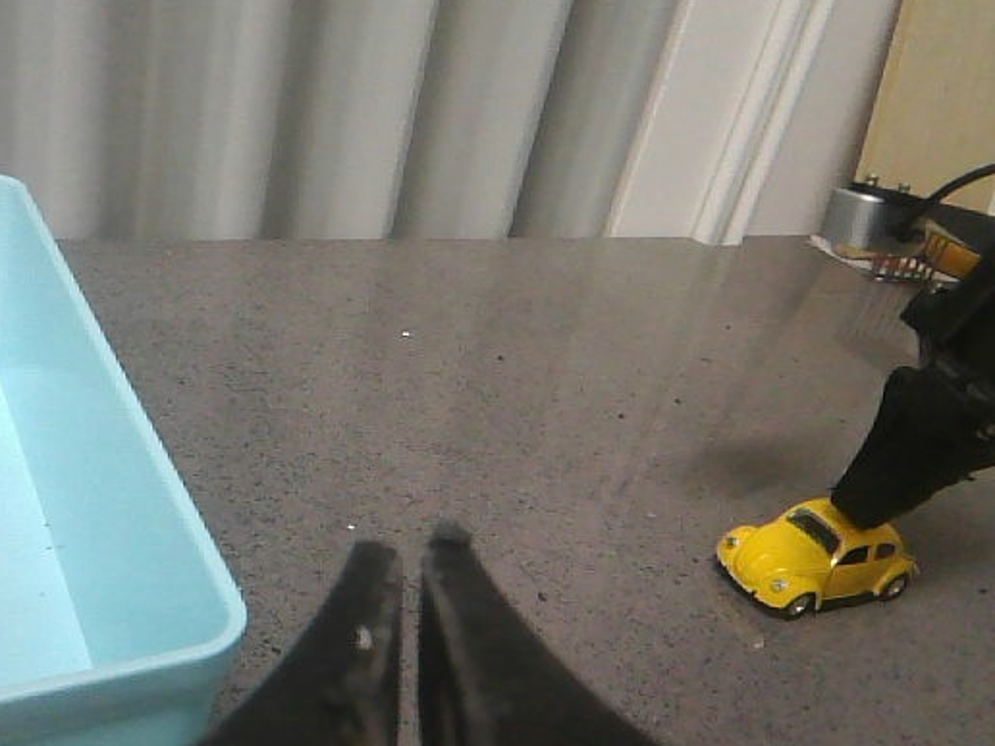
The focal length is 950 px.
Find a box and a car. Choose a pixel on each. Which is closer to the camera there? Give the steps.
Box: pixel (20, 615), depth ≈ 33.5 cm
Car: pixel (805, 561), depth ≈ 44.4 cm
Depths: 33.5 < 44.4
Answer: box
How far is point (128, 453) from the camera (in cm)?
28.7
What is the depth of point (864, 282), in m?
1.014
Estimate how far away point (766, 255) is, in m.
1.003
